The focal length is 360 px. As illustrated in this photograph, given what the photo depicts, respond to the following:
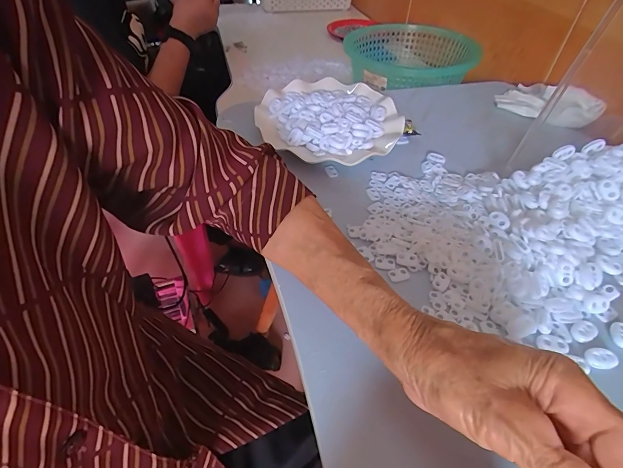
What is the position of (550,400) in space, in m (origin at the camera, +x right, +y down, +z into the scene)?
(0.110, 0.077, 0.164)

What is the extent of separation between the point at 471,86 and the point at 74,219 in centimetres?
58.4

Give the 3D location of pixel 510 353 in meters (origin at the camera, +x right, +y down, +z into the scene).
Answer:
(0.096, 0.058, 0.171)

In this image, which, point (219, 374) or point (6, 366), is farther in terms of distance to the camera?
point (219, 374)

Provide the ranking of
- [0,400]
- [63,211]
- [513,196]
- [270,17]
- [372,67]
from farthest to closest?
[270,17], [372,67], [513,196], [63,211], [0,400]

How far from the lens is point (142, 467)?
0.807ft

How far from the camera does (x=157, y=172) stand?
258 millimetres

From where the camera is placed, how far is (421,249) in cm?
32.9

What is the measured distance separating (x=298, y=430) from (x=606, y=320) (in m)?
0.31

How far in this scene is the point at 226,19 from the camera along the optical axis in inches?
39.70

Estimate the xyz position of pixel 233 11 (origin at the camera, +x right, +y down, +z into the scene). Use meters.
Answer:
(-0.229, -0.654, 1.043)

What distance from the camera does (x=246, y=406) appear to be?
1.250ft

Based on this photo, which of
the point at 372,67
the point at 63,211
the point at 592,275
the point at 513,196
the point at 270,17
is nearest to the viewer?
the point at 63,211

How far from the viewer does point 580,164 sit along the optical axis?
365 millimetres

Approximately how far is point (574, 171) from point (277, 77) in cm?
56.0

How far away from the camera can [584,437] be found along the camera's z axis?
0.16 m

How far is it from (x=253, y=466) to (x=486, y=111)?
55.4 centimetres

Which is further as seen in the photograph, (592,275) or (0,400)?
(592,275)

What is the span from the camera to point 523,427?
0.495 ft

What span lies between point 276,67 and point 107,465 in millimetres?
744

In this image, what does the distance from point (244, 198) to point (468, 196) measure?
0.767ft

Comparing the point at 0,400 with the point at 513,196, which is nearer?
the point at 0,400

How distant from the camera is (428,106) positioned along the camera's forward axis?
541 millimetres
